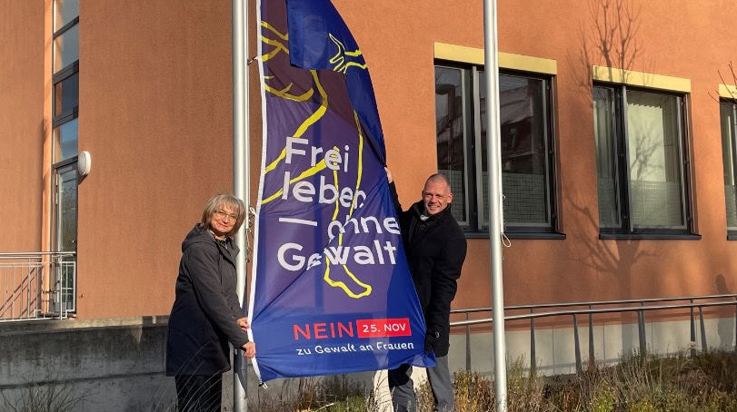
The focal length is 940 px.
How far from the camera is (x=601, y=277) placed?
11.1m

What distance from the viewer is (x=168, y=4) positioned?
1147cm

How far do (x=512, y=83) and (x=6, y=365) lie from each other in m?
6.77

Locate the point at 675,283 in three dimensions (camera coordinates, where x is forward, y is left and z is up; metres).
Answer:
(11.88, -3.81, -0.96)

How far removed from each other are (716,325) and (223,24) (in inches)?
287

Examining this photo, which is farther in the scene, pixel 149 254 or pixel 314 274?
pixel 149 254

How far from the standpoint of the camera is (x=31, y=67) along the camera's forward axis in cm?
1641

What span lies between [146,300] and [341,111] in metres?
6.40

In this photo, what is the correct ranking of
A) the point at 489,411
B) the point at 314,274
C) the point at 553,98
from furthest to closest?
the point at 553,98 > the point at 489,411 > the point at 314,274

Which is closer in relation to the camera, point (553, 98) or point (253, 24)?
point (253, 24)

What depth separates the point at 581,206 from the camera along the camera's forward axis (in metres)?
11.1

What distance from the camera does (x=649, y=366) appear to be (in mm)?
8614

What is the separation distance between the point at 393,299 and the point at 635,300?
6.00 m

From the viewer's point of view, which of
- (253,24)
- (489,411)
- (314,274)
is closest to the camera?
(314,274)

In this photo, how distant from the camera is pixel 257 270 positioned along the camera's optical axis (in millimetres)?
5297

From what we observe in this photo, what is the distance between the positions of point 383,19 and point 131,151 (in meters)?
4.45

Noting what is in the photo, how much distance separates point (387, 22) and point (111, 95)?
5.14m

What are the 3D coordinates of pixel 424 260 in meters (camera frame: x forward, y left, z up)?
(6.23, -0.37, -0.36)

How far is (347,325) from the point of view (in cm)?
565

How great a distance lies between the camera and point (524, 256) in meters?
10.5

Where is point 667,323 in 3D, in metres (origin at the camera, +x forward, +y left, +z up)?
(11.64, -3.64, -1.43)

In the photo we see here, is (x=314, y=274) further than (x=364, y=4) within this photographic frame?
No

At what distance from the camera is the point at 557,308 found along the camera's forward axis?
10.7 metres
